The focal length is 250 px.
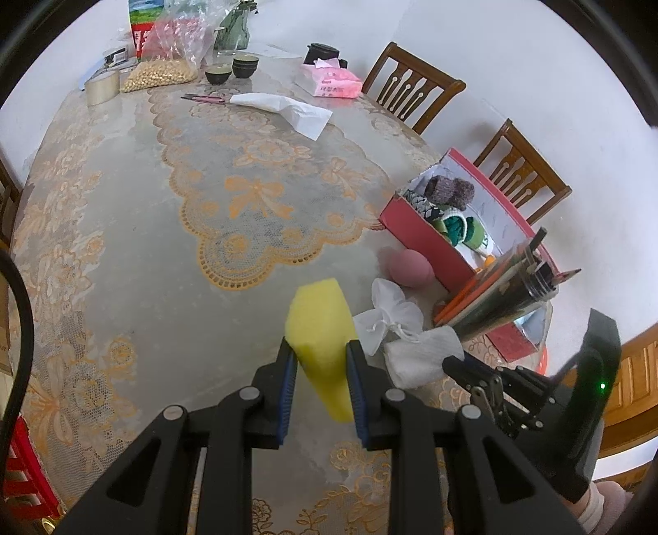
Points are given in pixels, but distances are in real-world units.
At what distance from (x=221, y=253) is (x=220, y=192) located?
0.268 feet

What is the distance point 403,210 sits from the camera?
0.875 ft

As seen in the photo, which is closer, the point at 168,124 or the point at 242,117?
the point at 168,124

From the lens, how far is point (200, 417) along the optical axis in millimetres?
68

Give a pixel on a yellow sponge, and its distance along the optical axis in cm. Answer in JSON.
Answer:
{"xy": [319, 317], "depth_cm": 11.8}

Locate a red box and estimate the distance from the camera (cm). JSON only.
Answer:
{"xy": [424, 235], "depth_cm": 26.4}

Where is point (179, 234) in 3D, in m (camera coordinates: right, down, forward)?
(-0.134, -0.045, 0.215)

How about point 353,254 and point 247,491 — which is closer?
point 247,491

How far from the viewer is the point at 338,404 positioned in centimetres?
13.0

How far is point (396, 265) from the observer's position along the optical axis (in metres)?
0.25

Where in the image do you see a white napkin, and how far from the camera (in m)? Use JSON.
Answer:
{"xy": [284, 107], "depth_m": 0.337}

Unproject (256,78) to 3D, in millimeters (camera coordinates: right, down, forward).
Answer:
(-146, -482, 445)

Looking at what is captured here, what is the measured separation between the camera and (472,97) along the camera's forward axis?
2.587 ft

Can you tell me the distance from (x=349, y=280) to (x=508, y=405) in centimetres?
18.5

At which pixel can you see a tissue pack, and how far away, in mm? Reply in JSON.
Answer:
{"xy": [329, 80], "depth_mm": 430}

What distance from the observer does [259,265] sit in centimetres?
22.6

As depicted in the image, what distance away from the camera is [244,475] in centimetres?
4.7

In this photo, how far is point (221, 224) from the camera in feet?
0.77

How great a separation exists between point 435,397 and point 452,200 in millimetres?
262

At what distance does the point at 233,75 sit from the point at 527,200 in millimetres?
1123

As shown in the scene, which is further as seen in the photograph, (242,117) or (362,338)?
(242,117)
